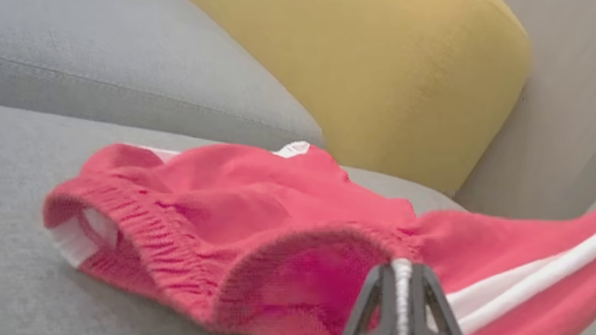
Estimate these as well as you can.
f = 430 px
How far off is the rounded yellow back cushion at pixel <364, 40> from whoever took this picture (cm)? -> 82 cm.
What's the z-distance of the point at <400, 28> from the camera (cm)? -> 76 cm.
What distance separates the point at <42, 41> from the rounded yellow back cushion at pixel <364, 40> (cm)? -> 49 cm.
